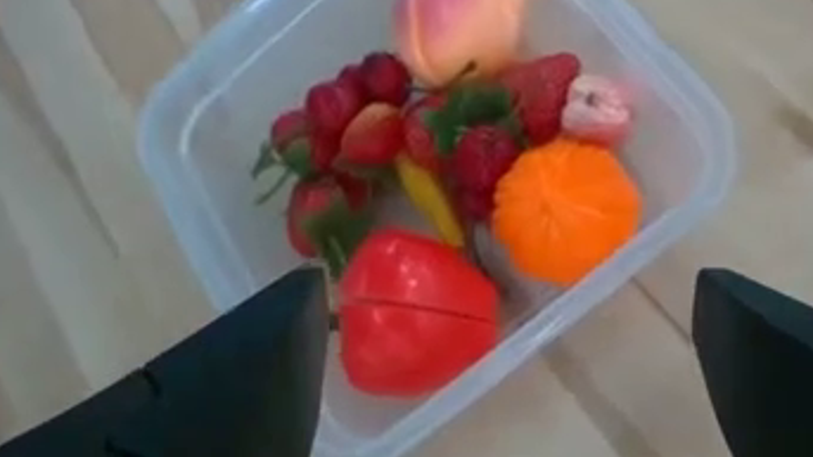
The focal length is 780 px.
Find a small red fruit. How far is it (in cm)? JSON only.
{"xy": [375, 129], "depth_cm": 29.5}
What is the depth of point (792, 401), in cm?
8.3
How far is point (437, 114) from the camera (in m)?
0.289
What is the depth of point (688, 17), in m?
0.302
